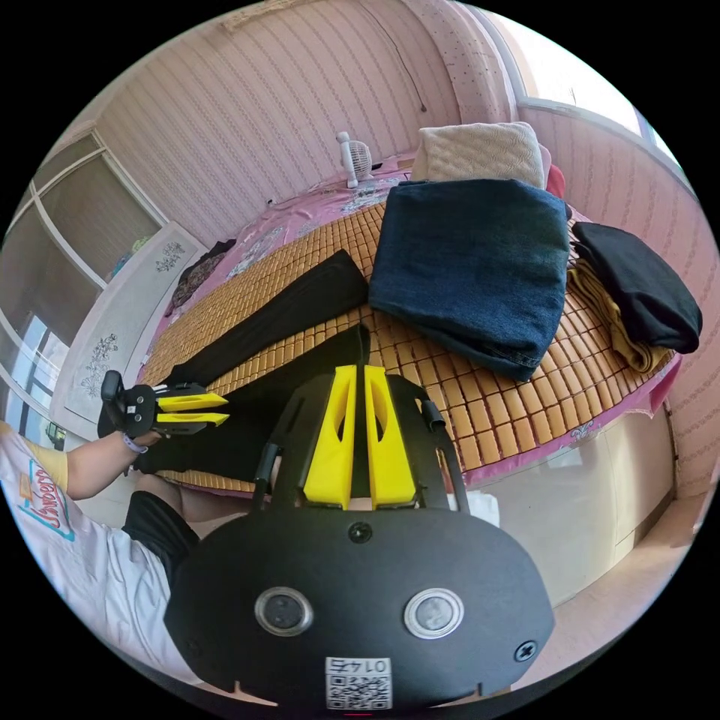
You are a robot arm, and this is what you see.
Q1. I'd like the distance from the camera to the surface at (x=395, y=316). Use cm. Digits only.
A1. 30.5

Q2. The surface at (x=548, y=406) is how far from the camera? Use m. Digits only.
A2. 0.202

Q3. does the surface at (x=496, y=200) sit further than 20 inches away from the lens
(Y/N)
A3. N

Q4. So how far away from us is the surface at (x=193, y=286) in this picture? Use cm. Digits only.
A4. 104.6

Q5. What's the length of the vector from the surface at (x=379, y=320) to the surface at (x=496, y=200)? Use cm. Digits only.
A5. 27.0

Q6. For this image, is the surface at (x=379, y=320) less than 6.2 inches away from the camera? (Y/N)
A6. N

